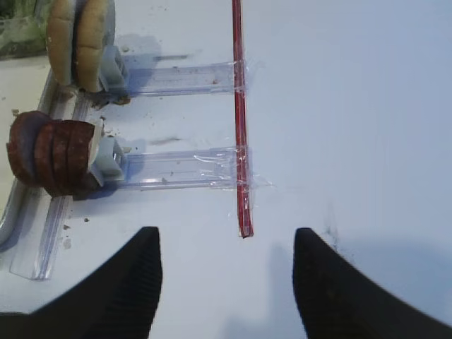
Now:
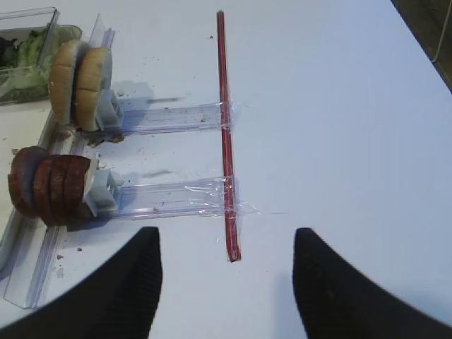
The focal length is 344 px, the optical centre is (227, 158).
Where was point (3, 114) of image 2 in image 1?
[1, 69]
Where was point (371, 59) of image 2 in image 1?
[404, 14]
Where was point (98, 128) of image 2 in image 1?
[102, 88]
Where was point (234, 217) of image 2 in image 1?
[246, 191]
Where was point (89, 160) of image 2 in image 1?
[93, 127]
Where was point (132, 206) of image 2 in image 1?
[140, 176]
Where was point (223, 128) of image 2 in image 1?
[237, 91]
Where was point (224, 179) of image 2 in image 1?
[236, 149]
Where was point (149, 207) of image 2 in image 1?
[157, 177]
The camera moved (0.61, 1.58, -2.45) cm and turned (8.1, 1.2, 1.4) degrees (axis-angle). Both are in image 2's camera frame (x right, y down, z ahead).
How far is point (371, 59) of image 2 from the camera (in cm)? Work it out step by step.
In image 1: (404, 14)
Lens distortion: small
With the camera's turn undone = (404, 14) rotated by (-8.1, -1.2, -1.4) degrees = (384, 66)
Shift in x = 384 - 371 = 13 px
Pixels from centre = 384 - 227 = 157 px
Depth = (focal length * move right - pixels from centre * move ahead) / shift = (344 * 0.61 - 157 * (-2.45)) / 13 = (209.84 - (-384.65)) / 13 = 594.49 / 13 = 45.7 cm
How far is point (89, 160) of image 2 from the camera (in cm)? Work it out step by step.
In image 1: (93, 127)
Lens distortion: small
With the camera's turn undone = (93, 127) rotated by (-8.1, -1.2, -1.4) degrees = (85, 179)
Shift in y = 179 - 160 = 19 px
Pixels from centre = 179 - 158 = 21 px
Depth = (focal length * move down - pixels from centre * move ahead) / shift = (344 * 1.58 - 21 * (-2.45)) / 19 = (543.52 - (-51.45)) / 19 = 594.97 / 19 = 31.3 cm
